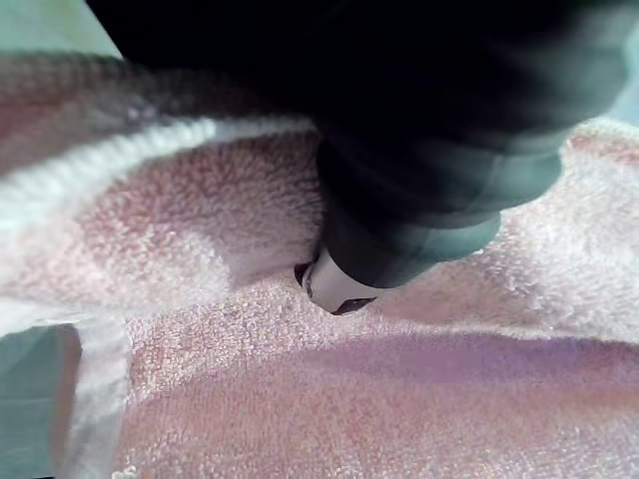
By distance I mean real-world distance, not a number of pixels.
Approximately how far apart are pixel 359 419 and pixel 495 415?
67 millimetres

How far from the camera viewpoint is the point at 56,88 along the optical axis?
0.079 m

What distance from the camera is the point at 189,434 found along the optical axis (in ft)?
0.447

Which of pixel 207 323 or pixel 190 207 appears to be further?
pixel 207 323

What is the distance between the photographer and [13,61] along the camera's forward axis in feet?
0.251

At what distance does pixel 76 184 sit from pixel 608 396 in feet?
0.769

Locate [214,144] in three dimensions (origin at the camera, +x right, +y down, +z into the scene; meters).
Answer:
(-0.032, -0.029, 0.084)

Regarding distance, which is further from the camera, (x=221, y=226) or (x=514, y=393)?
(x=514, y=393)

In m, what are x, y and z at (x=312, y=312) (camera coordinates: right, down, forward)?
(-0.008, 0.031, 0.146)

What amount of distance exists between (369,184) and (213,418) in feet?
0.428

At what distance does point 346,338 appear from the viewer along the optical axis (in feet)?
0.498

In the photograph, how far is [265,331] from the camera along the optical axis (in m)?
0.144

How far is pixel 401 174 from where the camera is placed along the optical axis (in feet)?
0.212

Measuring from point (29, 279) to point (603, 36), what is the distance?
13.8cm

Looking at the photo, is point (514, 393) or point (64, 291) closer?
point (64, 291)

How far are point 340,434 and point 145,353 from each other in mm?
97

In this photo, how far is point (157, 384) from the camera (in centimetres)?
13.8

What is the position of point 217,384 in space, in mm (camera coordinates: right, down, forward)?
(-51, 63, 141)

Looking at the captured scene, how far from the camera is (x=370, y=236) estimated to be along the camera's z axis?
0.255 feet

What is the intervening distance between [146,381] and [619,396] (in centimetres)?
22.5

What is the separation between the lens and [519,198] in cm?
6.9
